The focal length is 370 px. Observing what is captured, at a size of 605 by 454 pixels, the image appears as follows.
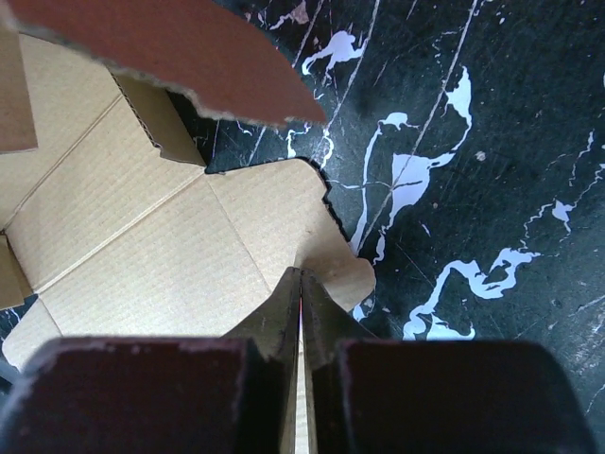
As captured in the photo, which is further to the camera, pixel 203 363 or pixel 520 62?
pixel 520 62

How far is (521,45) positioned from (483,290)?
75mm

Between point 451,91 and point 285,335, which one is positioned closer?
point 285,335

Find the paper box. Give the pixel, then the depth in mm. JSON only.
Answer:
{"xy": [142, 236], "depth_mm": 185}

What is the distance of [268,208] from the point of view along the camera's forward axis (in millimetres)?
151

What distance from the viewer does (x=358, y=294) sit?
146 mm

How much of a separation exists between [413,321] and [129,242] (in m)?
0.143

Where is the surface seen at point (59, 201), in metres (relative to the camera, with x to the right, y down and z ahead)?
(-0.135, -0.016, 0.201)

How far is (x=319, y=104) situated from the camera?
12.9 centimetres

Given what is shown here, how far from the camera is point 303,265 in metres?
0.152

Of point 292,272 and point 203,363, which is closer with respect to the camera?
point 203,363

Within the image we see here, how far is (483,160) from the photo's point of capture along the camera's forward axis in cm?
11.3

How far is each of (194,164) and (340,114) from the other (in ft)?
0.208

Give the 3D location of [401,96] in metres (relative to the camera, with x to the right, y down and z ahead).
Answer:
(0.030, -0.043, 0.117)

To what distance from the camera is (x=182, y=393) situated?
32mm

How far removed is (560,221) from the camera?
0.360 ft

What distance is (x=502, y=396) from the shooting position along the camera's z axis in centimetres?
3.1

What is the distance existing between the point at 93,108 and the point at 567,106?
7.40 inches
